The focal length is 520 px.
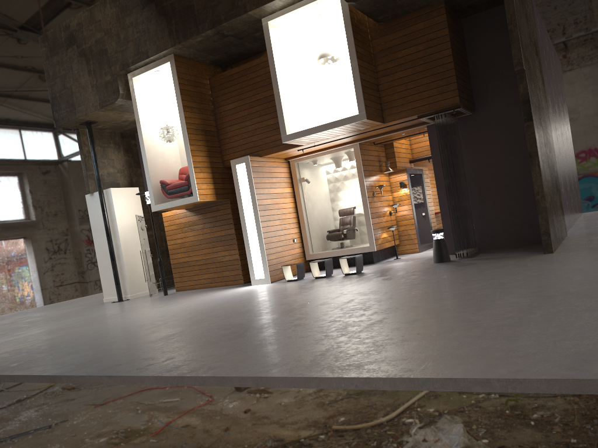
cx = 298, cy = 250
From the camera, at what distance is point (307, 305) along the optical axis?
7751 millimetres

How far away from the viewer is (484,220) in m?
11.5

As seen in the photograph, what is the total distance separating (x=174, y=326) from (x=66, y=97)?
9.13 meters

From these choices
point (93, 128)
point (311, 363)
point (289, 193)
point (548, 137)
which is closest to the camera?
point (311, 363)

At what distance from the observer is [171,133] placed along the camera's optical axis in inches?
547

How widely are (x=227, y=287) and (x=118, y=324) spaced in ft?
13.3

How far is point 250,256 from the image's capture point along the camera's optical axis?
12.6m

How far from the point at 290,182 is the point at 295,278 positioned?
2975 millimetres

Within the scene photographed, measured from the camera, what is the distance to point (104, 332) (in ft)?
28.2

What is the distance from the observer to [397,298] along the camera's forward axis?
698 centimetres

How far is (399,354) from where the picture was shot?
4.16 m

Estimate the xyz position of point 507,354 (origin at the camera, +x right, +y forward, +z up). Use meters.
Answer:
(1.49, 3.69, -0.75)

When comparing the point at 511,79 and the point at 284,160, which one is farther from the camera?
the point at 284,160

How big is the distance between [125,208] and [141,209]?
0.61 meters

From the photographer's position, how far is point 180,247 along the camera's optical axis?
47.1 ft

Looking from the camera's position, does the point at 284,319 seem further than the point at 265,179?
No

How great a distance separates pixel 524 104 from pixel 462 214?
2532 mm

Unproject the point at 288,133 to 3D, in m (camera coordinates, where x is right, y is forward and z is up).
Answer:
(-0.22, 11.19, 2.52)

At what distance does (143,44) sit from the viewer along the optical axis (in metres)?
12.3

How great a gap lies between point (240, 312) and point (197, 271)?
6251 mm

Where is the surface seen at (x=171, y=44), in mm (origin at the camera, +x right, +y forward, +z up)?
(-2921, 11840, 4703)

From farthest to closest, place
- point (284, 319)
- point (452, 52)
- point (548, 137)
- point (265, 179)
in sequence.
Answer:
point (265, 179)
point (548, 137)
point (452, 52)
point (284, 319)
